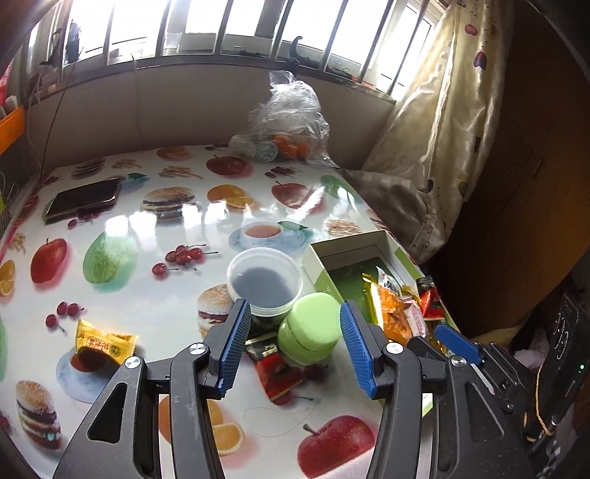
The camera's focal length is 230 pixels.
farthest of the point at column 385, row 256 and the red packet at column 277, row 369:
point at column 385, row 256
camera distance the curtain at column 443, row 129 minus the green round jar at column 312, row 328 (centimeters):
31.4
the point at column 416, row 250 depth value (centimeters):
62.0
depth of the point at column 374, row 61 (centimeters):
50.8
farther of the point at column 181, row 341 and the point at column 390, row 345:
point at column 181, row 341
farther of the point at column 350, row 302 and the point at column 375, row 303:
point at column 375, row 303
